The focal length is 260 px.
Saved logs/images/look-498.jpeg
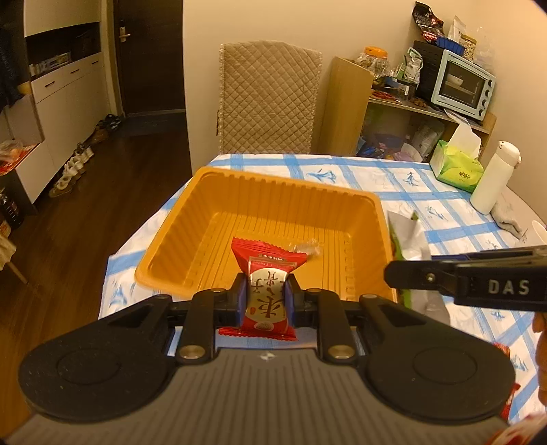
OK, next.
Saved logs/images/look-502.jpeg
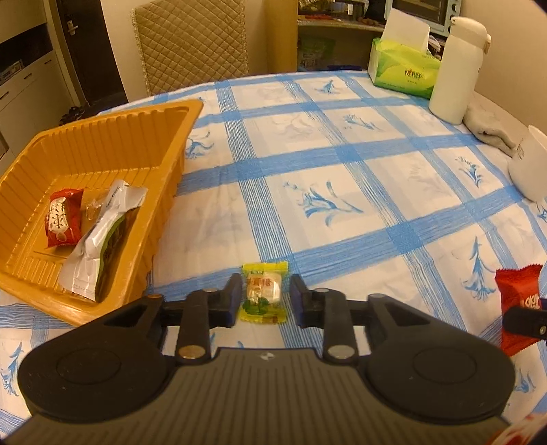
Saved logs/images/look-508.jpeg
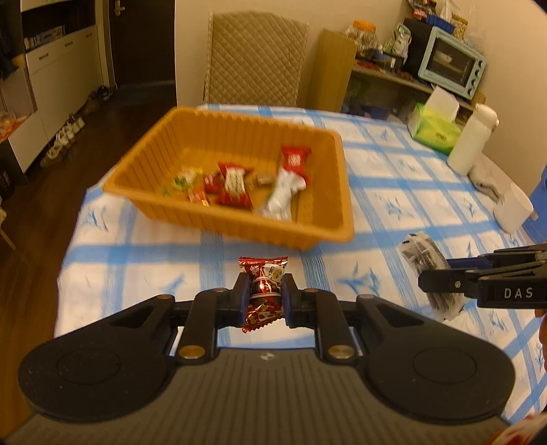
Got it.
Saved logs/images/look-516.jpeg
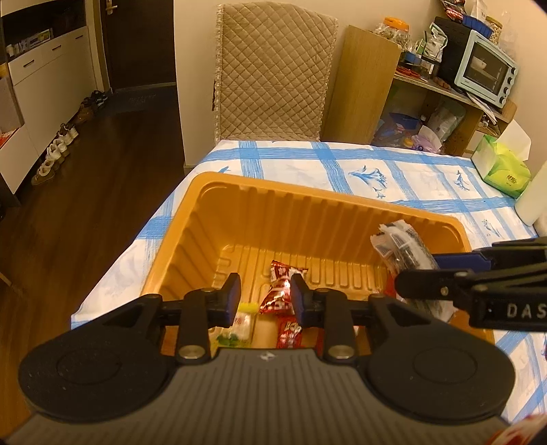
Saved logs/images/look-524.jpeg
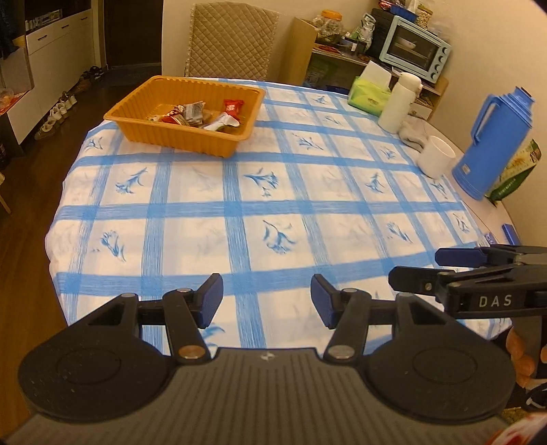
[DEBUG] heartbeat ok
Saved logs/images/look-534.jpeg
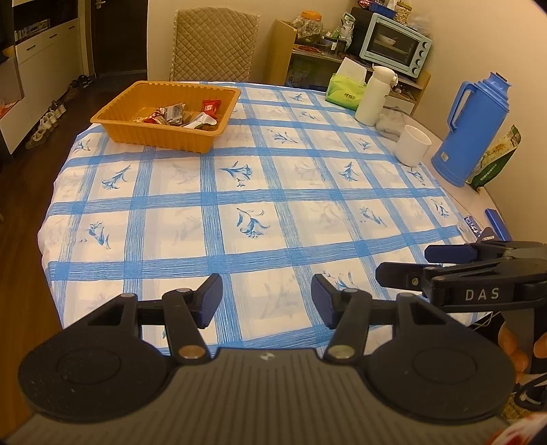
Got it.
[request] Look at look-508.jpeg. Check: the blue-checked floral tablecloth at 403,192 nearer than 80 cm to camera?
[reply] Yes
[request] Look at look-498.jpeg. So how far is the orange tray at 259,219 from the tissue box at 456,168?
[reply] In the real scene, the orange tray at 259,219 and the tissue box at 456,168 are separated by 51.0 cm, point to point.
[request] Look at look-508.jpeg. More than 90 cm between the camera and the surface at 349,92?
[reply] Yes
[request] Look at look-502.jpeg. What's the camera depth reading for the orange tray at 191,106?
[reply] The distance from the camera to the orange tray at 191,106 is 21.3 cm.
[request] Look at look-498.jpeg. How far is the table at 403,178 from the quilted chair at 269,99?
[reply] The 3D distance between the table at 403,178 and the quilted chair at 269,99 comes to 70.4 cm.
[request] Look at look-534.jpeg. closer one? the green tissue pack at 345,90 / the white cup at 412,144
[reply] Measured from the camera, the closer of the green tissue pack at 345,90 and the white cup at 412,144 is the white cup.
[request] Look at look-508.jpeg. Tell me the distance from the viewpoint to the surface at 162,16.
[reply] The surface at 162,16 sits 188.6 cm from the camera.
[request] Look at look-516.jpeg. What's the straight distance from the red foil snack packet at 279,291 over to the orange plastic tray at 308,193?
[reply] Going straight from the red foil snack packet at 279,291 to the orange plastic tray at 308,193 covers 8.5 cm.
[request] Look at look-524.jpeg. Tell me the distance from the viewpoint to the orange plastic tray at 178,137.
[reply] Looking through the camera, the orange plastic tray at 178,137 is about 40.2 cm away.
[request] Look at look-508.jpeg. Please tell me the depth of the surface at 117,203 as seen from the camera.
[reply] The image puts the surface at 117,203 at a depth of 31.0 cm.
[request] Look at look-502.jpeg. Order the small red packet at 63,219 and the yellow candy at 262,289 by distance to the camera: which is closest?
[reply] Of the yellow candy at 262,289 and the small red packet at 63,219, the one nearer the lens is the yellow candy.
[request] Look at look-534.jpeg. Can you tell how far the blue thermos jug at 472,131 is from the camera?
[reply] The blue thermos jug at 472,131 has a depth from the camera of 48.3 cm.
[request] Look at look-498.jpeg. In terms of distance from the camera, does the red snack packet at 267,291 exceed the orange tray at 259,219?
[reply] No
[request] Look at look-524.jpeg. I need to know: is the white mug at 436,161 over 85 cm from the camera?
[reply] No
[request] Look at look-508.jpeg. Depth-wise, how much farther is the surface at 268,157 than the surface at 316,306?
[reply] The difference in camera distance, the surface at 268,157 minus the surface at 316,306, is 30.5 cm.
